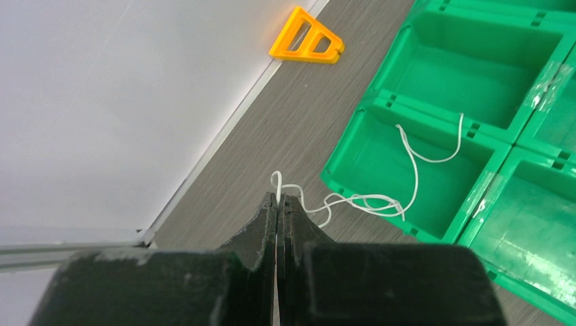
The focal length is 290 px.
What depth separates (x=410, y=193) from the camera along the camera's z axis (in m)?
0.374

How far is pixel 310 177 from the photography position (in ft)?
1.483

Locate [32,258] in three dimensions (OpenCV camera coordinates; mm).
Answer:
(-414, 154, 472)

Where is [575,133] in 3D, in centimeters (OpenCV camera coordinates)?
(30.5, -3.2, 30.8)

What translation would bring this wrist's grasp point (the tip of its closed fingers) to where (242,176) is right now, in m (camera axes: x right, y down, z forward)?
(-0.076, 0.005, 0.367)

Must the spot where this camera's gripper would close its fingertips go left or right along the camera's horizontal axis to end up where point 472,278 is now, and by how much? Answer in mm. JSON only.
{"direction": "right", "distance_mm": 24}

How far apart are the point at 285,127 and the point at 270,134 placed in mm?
30

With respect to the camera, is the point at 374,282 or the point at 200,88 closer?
the point at 374,282

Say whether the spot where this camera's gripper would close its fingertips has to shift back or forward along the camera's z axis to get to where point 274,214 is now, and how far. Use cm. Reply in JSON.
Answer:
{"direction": "back", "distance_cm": 3.9}

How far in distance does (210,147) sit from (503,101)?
468 mm

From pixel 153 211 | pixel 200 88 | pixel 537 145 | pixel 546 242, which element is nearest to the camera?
pixel 537 145

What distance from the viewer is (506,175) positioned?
268 mm

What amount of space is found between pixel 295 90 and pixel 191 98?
0.176m

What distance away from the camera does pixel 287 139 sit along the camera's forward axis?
48.6 cm

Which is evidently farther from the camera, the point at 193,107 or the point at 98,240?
the point at 98,240

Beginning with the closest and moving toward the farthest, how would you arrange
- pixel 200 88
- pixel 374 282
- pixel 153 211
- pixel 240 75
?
1. pixel 374 282
2. pixel 200 88
3. pixel 240 75
4. pixel 153 211

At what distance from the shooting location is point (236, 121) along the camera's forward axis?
0.552 metres

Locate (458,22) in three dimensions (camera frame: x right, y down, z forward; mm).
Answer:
(190, -158, 324)

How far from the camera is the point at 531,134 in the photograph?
0.265 m

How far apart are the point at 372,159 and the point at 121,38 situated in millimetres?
368

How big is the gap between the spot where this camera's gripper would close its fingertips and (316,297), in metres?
0.118

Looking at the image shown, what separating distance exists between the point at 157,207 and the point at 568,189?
2.066 feet

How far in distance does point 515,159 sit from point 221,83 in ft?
1.417

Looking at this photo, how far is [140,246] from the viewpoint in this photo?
24.59 inches

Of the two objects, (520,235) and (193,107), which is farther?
(193,107)

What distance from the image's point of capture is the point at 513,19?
0.289m

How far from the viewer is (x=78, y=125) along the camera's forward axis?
0.410 meters
